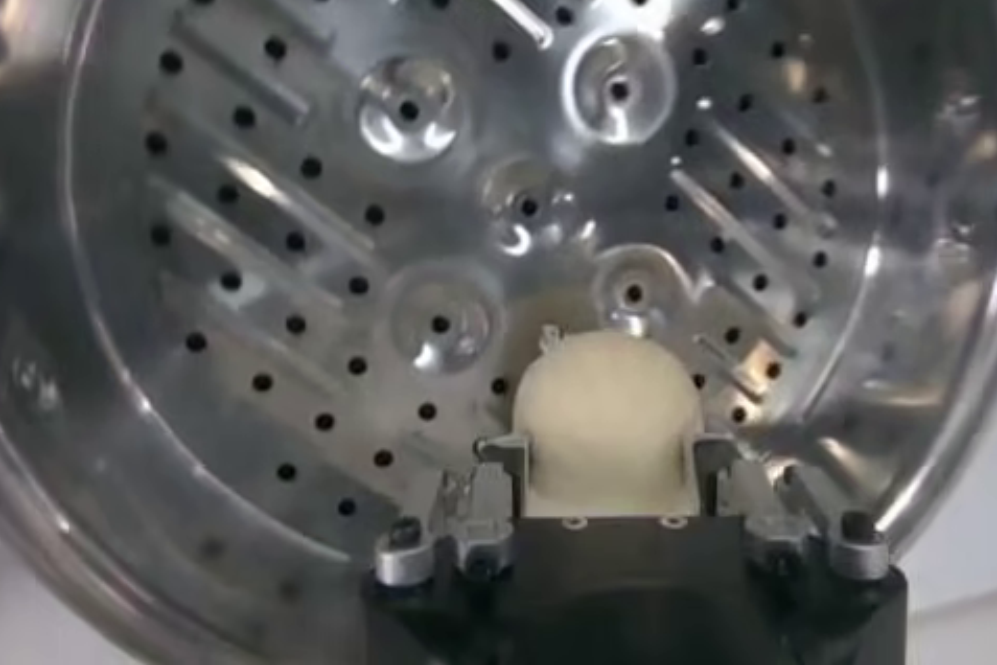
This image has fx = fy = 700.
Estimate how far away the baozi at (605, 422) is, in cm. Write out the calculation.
Real span ≈ 6.4 cm
Endpoints: (513, 422), (703, 422)
Span in the image = 703 - 513 = 190 px
Depth = focal length · real span / span in the image = 700 · 6.4 / 190 = 23.6 cm
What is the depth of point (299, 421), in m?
0.225
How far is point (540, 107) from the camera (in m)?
0.228
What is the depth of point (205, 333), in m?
0.214
